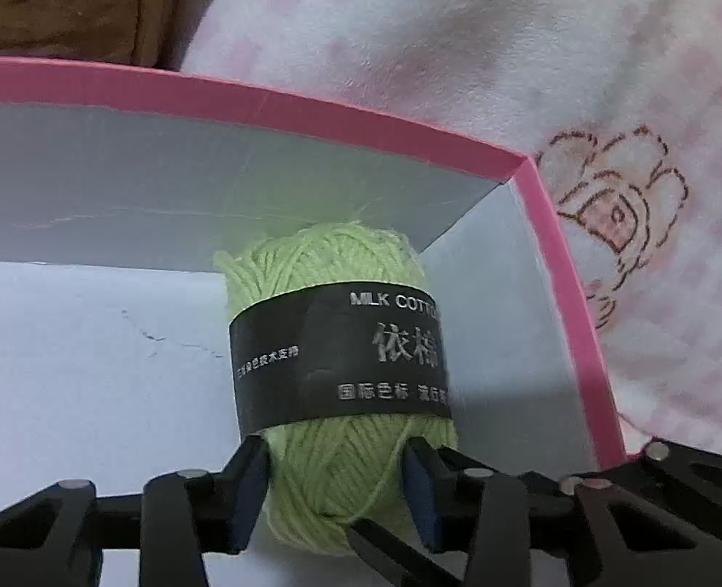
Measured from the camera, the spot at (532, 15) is 16.5 cm away.
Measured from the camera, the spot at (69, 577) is 5.8 cm away.
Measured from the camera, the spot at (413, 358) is 16.5 cm away.
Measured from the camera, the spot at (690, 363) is 27.5 cm away.
